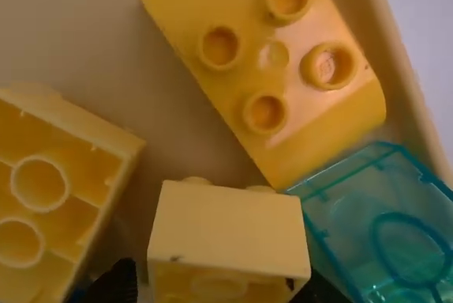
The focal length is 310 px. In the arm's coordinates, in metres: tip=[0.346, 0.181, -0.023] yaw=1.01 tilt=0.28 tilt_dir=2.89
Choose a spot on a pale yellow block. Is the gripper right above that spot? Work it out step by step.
Pale yellow block: at (228, 232)
Where the gripper would land: (208, 272)
Error right in the picture ≈ 0.006 m
Error up in the picture ≈ 0.024 m
Picture right, in the arm's axes = (cos(yaw), sin(yaw)) = (cos(1.01), sin(1.01)) = (0.532, 0.847)
Picture up, in the arm's axes = (-sin(yaw), cos(yaw)) = (-0.847, 0.532)
Move = error right × picture right + error up × picture up = 0.006 × (0.532, 0.847) + 0.024 × (-0.847, 0.532) = (-0.017, 0.018) m
Goal = tip + move = (0.346, 0.181) + (-0.017, 0.018) = (0.329, 0.199) m
Distance to move = √((-0.017)² + 0.018²) = 0.025 m
Lined up (within 0.02 m)? 0.025 ≥ 0.02, so no
